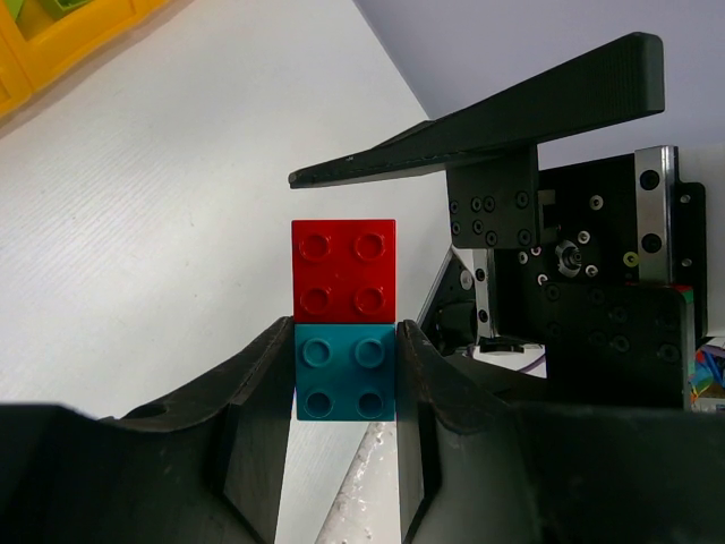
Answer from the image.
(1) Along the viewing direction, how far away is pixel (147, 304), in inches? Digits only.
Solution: 14.0
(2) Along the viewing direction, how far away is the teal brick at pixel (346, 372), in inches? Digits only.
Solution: 5.3
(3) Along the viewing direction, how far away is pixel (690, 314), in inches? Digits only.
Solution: 5.2
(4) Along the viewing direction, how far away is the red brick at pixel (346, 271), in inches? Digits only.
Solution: 5.2
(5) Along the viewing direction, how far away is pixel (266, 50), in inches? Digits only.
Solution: 18.4
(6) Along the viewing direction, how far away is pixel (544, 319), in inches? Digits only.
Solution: 7.1
